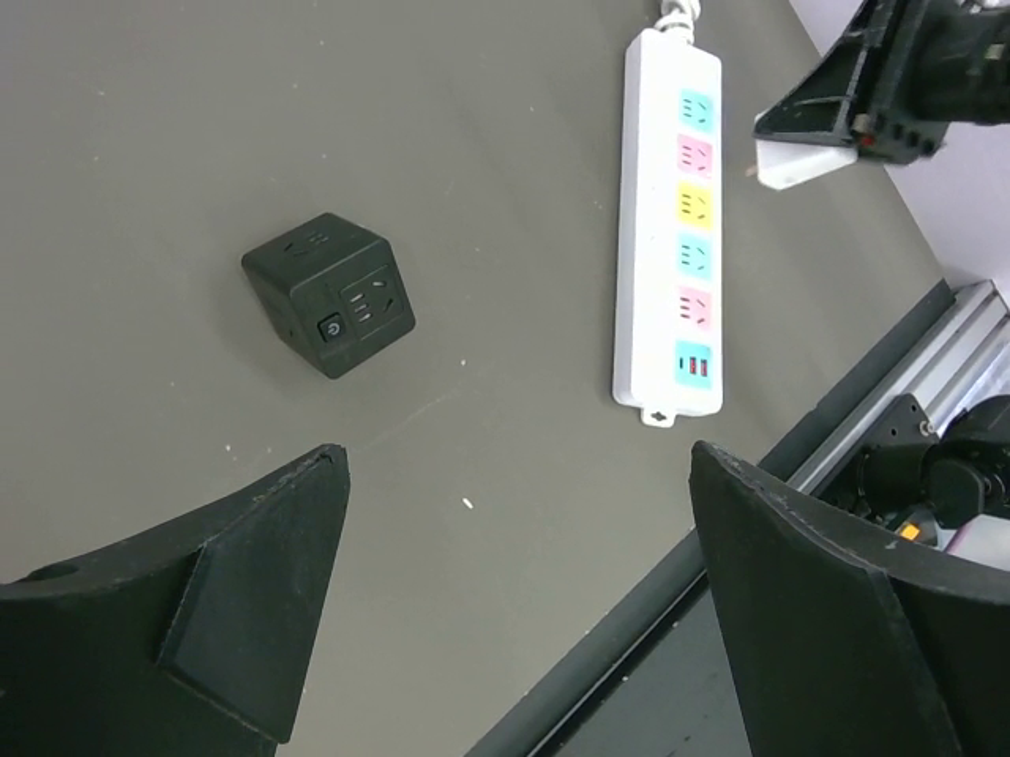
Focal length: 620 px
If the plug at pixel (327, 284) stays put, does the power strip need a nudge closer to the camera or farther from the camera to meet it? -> closer
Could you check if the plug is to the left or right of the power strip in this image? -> left
